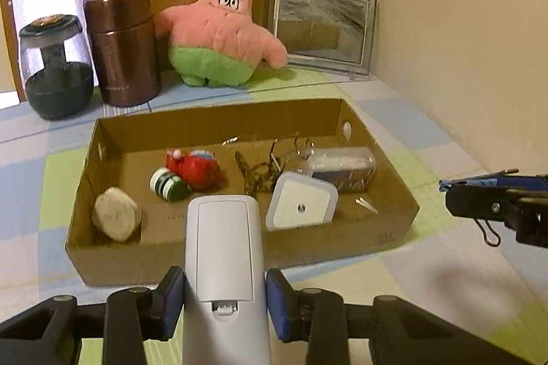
Which has the lower depth value, the cardboard box located at <129, 147> or the red toy located at <198, 167>? The red toy
the red toy located at <198, 167>, width 6.2 centimeters
